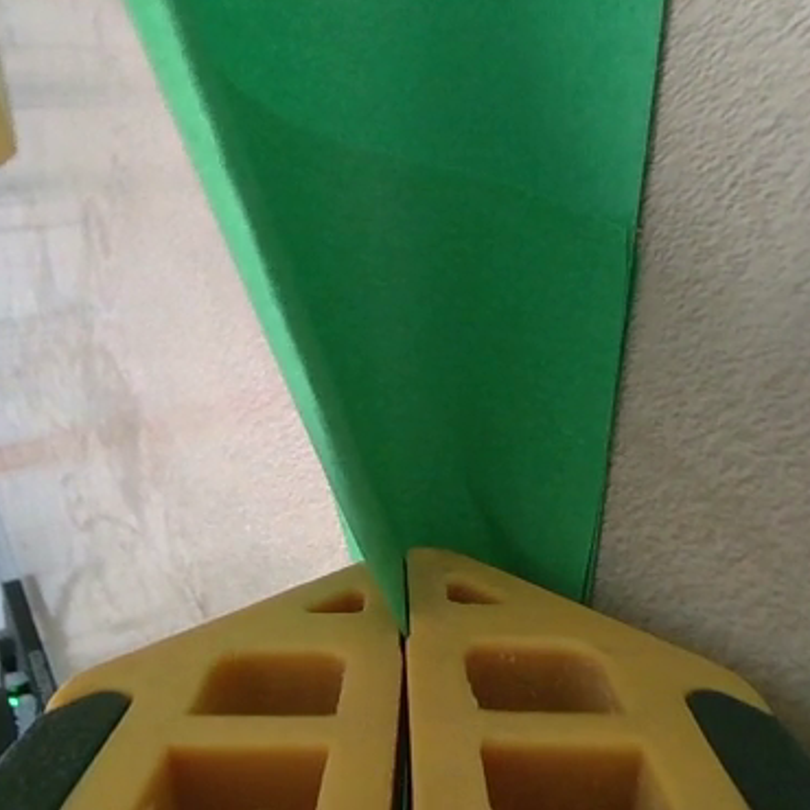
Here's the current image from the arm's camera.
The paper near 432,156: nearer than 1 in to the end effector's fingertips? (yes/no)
No.
